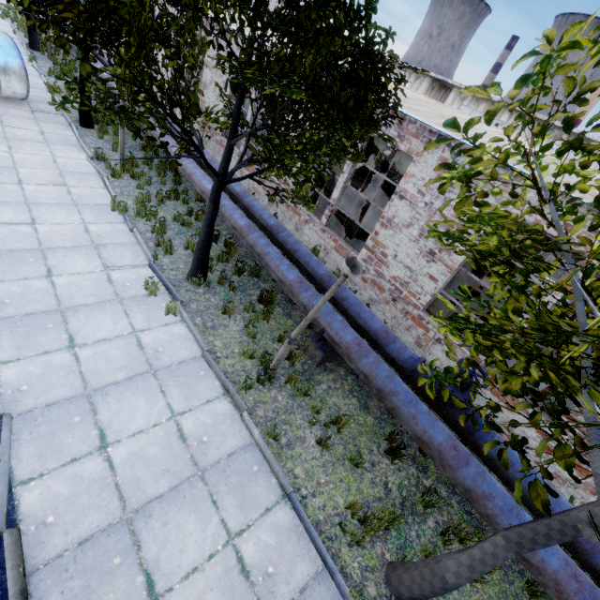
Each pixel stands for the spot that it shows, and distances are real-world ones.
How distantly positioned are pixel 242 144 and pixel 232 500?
12.9 m

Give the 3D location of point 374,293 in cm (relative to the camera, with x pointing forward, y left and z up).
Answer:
(939, -233, 19)

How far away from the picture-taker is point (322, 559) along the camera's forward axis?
14.0 feet

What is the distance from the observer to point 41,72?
48.4ft

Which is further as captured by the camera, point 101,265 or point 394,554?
point 101,265

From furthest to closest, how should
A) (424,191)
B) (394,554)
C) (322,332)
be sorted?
(424,191)
(322,332)
(394,554)

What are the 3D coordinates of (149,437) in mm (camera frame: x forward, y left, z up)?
(4688, 2351, -2146)

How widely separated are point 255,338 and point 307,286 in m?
1.72

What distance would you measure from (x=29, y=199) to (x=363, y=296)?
9612 mm

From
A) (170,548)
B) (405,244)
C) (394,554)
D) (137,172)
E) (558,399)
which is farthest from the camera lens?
(137,172)

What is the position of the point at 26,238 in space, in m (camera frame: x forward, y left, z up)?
(6.78, 6.17, 1.39)

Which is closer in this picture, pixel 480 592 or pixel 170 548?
pixel 170 548

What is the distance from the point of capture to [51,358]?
504 centimetres

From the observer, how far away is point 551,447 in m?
6.71

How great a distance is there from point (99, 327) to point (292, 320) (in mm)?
4230

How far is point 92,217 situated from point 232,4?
701 cm

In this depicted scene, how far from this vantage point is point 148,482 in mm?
4262

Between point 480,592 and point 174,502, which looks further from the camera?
point 480,592

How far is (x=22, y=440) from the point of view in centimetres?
411

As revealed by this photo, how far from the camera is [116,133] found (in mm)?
11742

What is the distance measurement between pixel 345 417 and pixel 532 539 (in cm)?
352

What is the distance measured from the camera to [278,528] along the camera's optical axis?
14.5ft

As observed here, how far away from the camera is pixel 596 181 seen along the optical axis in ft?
6.98
